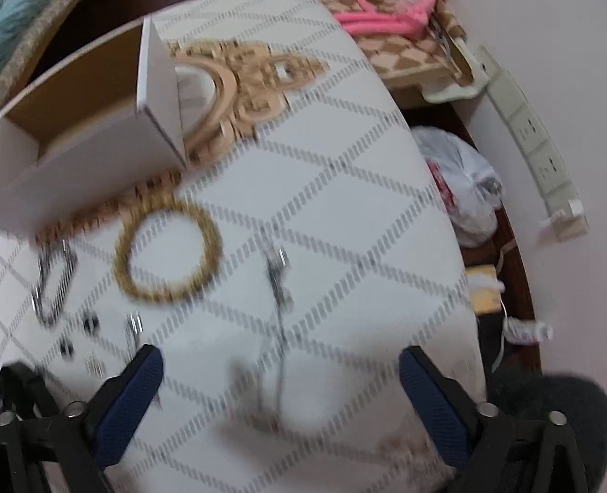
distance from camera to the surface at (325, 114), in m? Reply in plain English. The surface at (325, 114) has a depth from the camera of 0.189 m.
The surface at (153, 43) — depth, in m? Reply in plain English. The scene depth at the surface at (153, 43) is 0.133 m.
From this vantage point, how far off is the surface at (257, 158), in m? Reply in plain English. The distance from the camera to the surface at (257, 158) is 0.179 m.
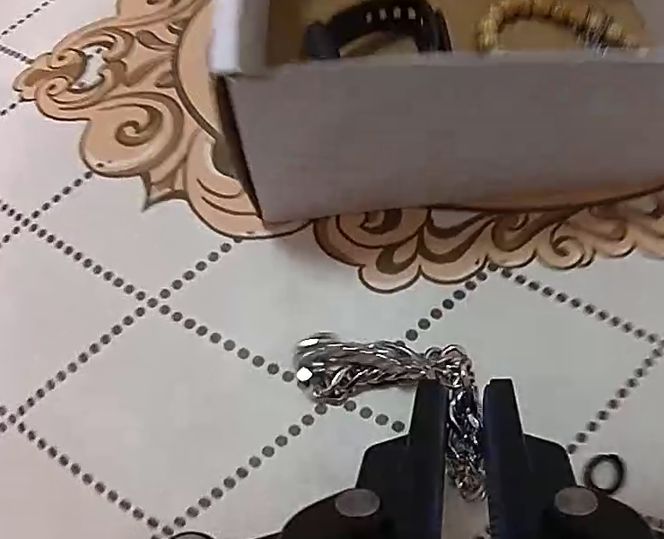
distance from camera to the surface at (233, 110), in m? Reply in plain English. The surface at (233, 110) has a depth from the camera of 0.117 m.
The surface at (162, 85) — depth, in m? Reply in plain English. The scene depth at the surface at (162, 85) is 0.195 m.
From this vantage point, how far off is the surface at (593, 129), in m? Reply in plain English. The distance from the camera to the surface at (593, 129) is 0.135 m.
